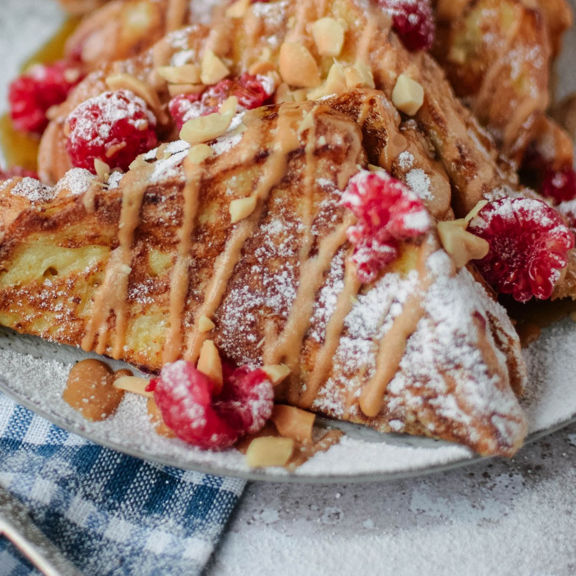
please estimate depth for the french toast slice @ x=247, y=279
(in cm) around 37.9 centimetres
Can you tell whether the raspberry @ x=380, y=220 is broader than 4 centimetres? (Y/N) N
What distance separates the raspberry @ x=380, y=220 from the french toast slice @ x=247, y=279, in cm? around 3.5 centimetres
